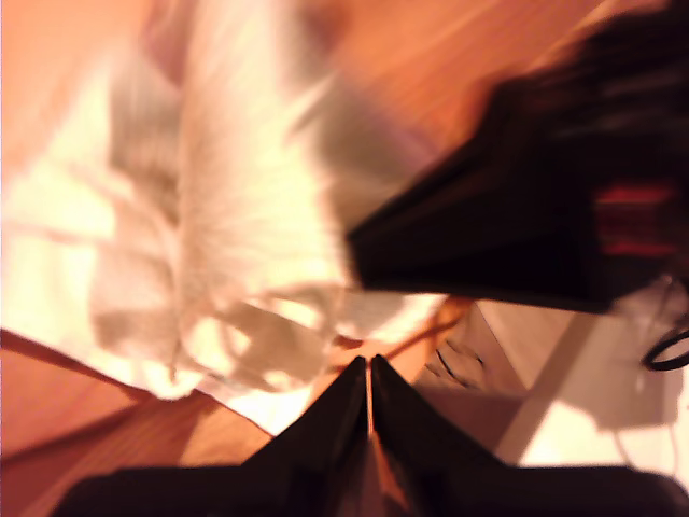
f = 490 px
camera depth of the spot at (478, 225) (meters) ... 0.143
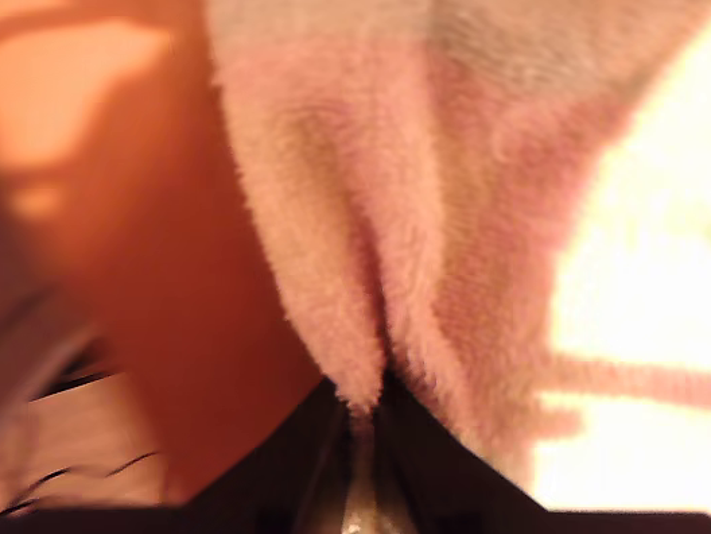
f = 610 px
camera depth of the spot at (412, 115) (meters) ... 0.118
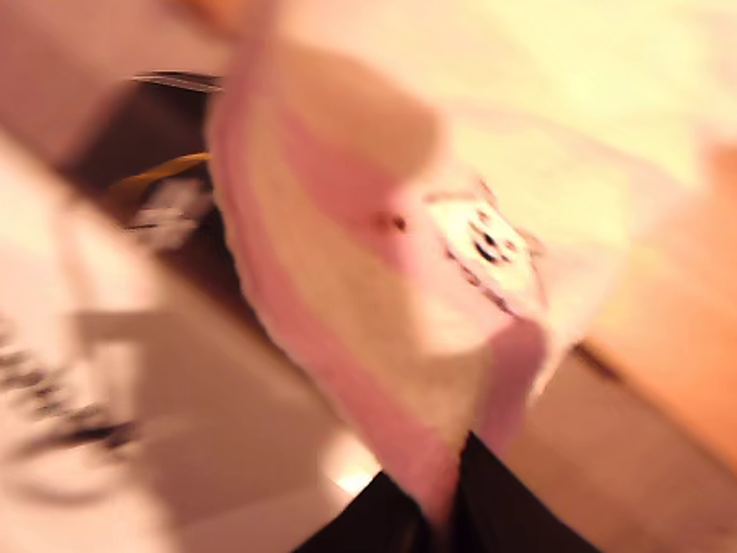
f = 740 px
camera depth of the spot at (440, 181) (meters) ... 0.291
